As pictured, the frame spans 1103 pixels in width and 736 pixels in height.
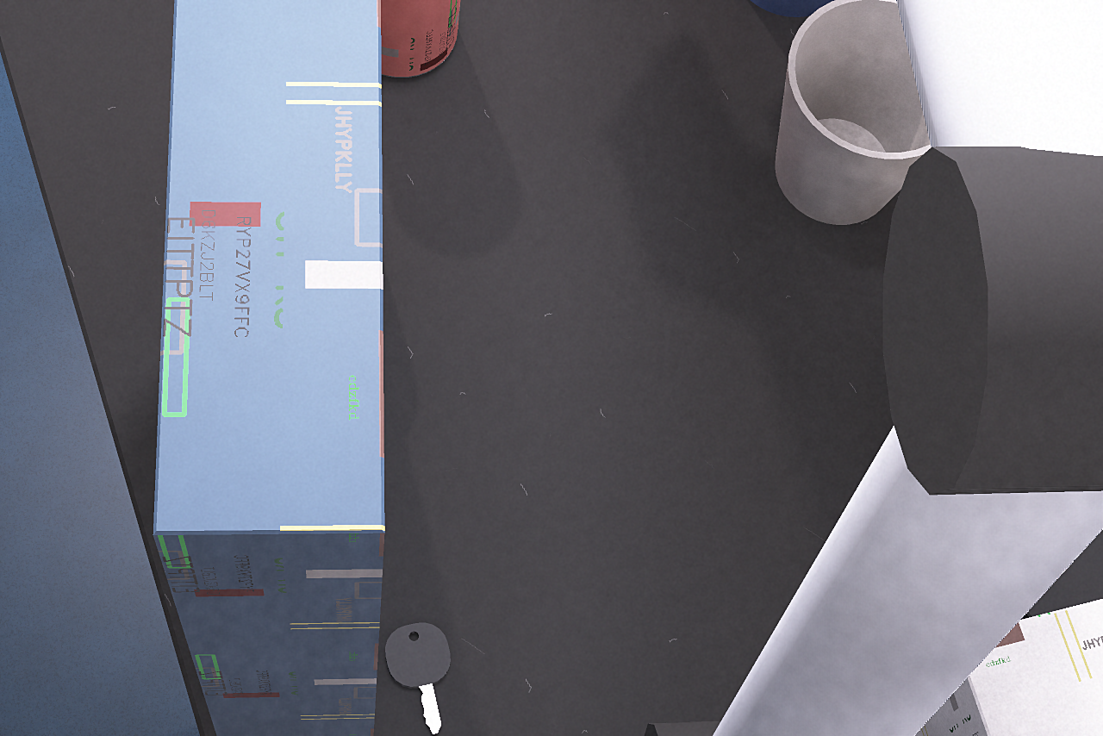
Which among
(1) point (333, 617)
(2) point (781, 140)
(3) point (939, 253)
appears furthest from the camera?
(2) point (781, 140)

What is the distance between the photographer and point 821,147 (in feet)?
2.644

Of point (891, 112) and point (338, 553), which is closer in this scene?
point (338, 553)

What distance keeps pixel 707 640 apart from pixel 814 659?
0.381 metres

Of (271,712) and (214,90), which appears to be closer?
(214,90)

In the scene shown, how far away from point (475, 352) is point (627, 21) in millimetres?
185

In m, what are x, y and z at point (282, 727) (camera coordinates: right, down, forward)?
(-0.095, 0.127, 0.680)

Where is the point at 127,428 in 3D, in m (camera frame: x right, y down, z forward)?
(-0.177, 0.025, 0.807)

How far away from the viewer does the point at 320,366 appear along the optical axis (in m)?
0.486

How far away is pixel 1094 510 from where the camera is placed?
12.57 inches

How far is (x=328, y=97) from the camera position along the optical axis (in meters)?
0.515

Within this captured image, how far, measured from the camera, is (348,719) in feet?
2.201

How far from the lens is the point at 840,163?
2.653 ft

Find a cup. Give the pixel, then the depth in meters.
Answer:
(854,104), 0.882 meters

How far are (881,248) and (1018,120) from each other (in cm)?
58.0

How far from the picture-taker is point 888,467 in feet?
1.158

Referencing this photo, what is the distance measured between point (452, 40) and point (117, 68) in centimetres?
15.2

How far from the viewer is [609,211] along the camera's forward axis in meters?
0.867
